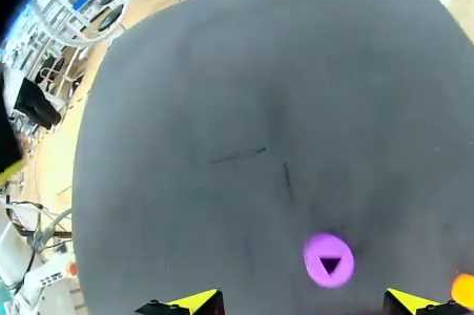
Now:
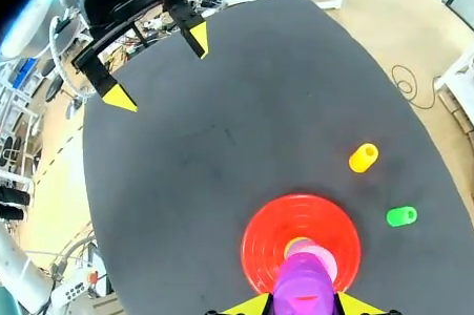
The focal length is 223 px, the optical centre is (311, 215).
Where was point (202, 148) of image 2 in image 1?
[230, 183]
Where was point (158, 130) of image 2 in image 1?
[169, 119]
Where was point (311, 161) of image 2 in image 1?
[408, 273]
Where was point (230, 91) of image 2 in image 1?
[309, 89]
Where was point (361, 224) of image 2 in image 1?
out of view
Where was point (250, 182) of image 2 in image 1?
[300, 280]
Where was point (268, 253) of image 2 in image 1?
out of view
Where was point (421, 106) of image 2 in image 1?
out of view
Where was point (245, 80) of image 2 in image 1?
[340, 77]
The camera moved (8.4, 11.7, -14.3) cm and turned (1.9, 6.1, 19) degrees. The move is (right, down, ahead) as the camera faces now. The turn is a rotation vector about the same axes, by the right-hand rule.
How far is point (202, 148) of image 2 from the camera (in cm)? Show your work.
In image 1: (230, 183)
Lens distortion: too large to triangulate
Estimated depth ≈ 32.5 cm
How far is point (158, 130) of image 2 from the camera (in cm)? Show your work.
In image 1: (169, 119)
Lens distortion: too large to triangulate
Estimated depth ≈ 31.8 cm
